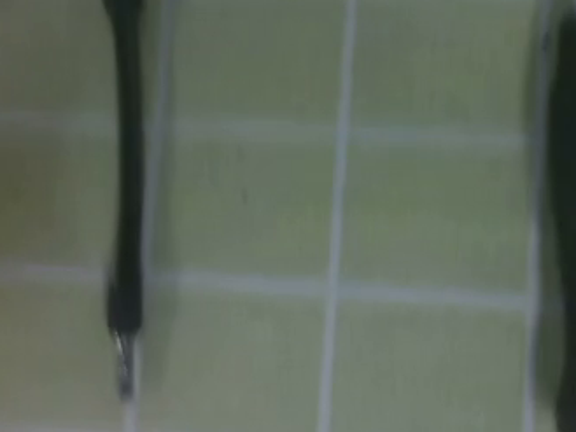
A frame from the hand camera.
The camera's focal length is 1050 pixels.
[request] the depth at the point at (328, 278)? Tell me briefly.
[reply] Around 10 inches.
[request] What is the distance between the camera and the point at (147, 34)? Tell me briefly.
[reply] Looks like 11 inches.
[request] For this image, determine the depth of the point at (473, 361). Tell me briefly.
[reply] It's roughly 10 inches from the lens.
